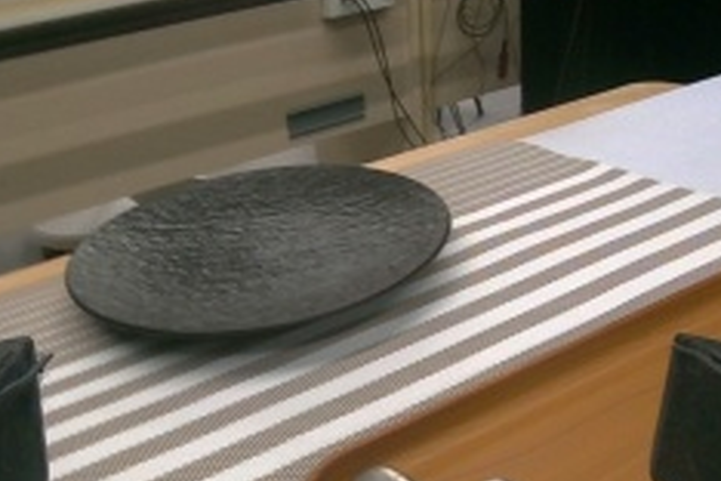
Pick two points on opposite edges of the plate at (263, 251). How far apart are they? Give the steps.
Physical size: about 19.7 cm
Opposite edges: (68, 289), (449, 213)
Size in the image = sqrt((449 - 68)^2 + (289 - 213)^2) = 389 px
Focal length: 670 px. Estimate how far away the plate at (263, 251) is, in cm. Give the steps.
Distance = focal length * physical size / size in the image = 670 * 19.7 / 389 = 33.9 cm
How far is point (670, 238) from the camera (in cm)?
33.9
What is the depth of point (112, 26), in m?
1.011
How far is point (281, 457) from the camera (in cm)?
24.0
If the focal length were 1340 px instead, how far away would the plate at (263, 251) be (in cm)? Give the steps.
Distance = focal length * physical size / size in the image = 1340 * 19.7 / 389 = 67.9 cm
